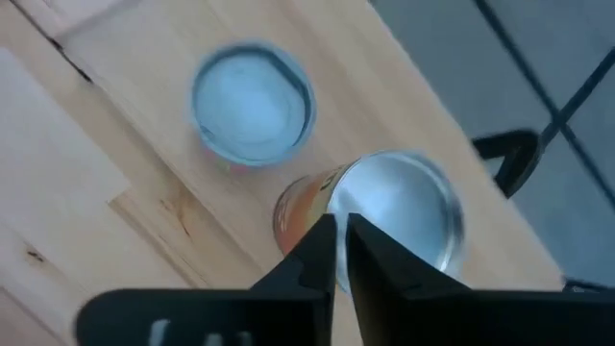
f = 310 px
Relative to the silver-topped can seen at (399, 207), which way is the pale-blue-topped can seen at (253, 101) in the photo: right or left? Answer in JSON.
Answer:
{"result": "left"}
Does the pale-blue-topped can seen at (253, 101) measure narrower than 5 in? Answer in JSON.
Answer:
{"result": true}
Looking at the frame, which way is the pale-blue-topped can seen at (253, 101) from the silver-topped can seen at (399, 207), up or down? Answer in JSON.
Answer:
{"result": "up"}
